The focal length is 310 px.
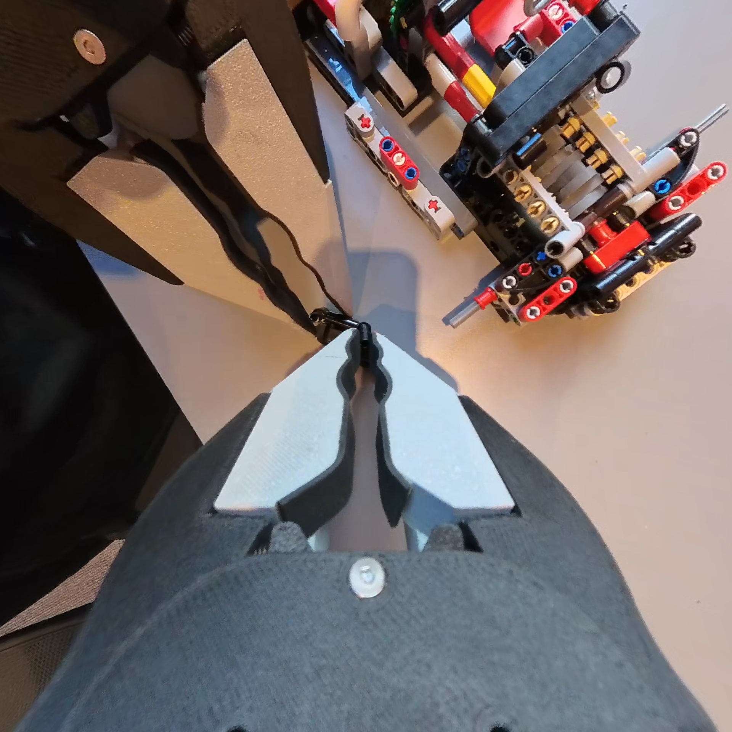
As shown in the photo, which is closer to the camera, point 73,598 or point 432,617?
point 432,617

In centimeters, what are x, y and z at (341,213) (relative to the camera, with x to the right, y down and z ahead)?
(-1.3, -7.9, 16.0)

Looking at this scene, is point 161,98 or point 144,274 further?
point 144,274

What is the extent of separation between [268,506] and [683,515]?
0.204 m

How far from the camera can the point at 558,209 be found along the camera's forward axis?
11.5cm

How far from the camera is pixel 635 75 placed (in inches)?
5.50

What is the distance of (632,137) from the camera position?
0.142 meters

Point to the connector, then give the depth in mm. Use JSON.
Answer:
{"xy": [329, 318], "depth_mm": 157}

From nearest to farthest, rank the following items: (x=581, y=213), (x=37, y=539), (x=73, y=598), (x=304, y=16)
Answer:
1. (x=581, y=213)
2. (x=304, y=16)
3. (x=37, y=539)
4. (x=73, y=598)

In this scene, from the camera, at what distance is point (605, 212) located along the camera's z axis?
0.119 metres

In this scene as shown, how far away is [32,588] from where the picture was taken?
0.774 feet

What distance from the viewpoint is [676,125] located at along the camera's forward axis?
140mm

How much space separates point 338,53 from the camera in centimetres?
14.2

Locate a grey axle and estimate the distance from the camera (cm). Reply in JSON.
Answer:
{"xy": [463, 313], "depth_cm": 14.1}

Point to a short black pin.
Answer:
(363, 348)

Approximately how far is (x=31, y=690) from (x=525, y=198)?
445 mm

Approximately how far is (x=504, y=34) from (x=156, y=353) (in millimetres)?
226

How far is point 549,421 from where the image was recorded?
0.515 feet

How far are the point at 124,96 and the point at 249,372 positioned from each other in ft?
0.385

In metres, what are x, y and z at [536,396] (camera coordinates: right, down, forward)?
(0.087, 0.015, 0.157)
